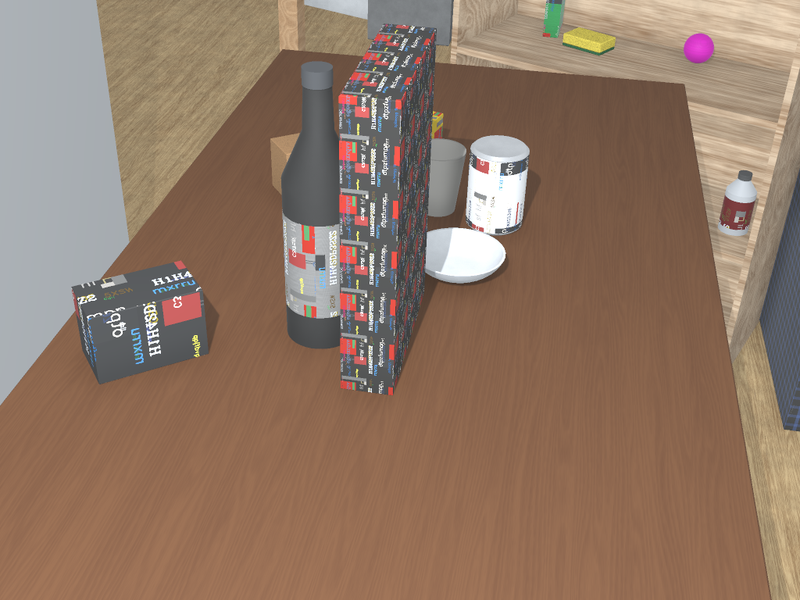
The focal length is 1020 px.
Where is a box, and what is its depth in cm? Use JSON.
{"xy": [141, 320], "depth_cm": 101.9}
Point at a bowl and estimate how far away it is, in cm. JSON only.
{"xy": [462, 255], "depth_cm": 126.0}
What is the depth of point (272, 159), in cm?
138.7
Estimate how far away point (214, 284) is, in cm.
119.6
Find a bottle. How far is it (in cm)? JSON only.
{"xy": [313, 217], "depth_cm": 100.7}
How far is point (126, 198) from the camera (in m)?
3.098
